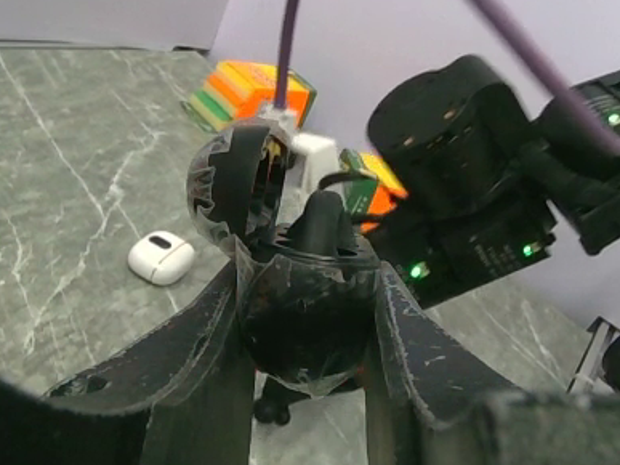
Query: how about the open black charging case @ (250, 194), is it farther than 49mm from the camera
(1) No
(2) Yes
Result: 2
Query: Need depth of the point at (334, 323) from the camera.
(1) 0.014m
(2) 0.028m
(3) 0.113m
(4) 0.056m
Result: 3
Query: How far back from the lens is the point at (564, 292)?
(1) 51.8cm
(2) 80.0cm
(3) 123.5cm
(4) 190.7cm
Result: 2
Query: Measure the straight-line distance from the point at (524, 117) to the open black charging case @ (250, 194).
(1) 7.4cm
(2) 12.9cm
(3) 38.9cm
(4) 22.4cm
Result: 4
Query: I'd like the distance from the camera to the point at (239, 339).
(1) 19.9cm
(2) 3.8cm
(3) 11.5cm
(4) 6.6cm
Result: 3
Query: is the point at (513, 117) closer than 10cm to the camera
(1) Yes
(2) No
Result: 2
